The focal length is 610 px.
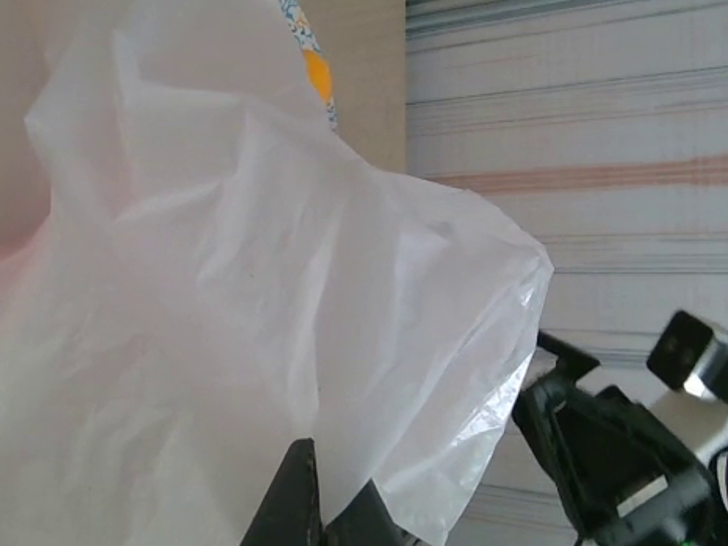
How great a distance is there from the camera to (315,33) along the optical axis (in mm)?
552

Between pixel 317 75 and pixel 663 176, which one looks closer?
pixel 317 75

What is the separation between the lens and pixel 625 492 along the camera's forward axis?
0.314 metres

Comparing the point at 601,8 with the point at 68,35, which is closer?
the point at 68,35

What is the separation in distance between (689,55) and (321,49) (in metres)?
0.450

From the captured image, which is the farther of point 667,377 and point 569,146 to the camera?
point 569,146

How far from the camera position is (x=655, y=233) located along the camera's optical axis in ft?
2.458

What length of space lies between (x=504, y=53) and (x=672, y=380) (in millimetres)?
572

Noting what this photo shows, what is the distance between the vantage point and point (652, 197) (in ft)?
2.459

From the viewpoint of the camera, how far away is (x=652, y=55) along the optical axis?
74.1cm

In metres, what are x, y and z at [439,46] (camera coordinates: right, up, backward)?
(0.102, 0.311, -0.838)

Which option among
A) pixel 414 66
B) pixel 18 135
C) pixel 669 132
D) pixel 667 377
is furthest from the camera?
pixel 414 66

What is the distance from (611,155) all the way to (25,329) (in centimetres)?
69.9

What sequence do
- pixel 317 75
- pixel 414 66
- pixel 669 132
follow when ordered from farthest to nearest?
pixel 414 66
pixel 669 132
pixel 317 75

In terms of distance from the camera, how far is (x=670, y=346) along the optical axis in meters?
0.352

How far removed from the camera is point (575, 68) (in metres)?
0.774

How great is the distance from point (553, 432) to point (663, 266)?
51.3cm

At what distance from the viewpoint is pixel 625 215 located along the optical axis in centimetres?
76.1

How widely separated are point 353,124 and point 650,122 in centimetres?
37.0

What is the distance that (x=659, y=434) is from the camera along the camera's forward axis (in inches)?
12.62

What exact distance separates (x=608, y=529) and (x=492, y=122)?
1.970ft

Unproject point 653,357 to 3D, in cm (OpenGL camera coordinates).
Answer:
(16.4, -4.8, -36.1)

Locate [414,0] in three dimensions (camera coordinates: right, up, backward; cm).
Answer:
(6.8, 37.0, -82.5)
